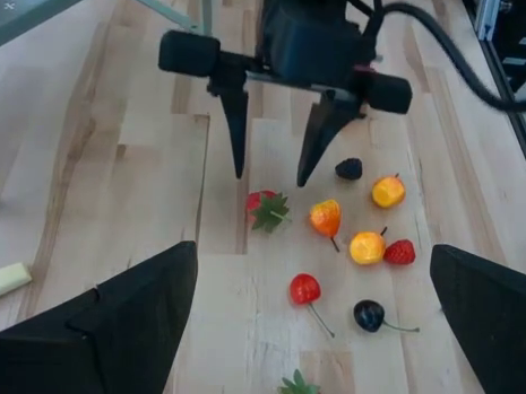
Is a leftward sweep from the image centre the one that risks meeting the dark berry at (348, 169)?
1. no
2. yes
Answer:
1
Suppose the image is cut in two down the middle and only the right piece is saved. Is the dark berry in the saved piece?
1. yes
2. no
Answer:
1
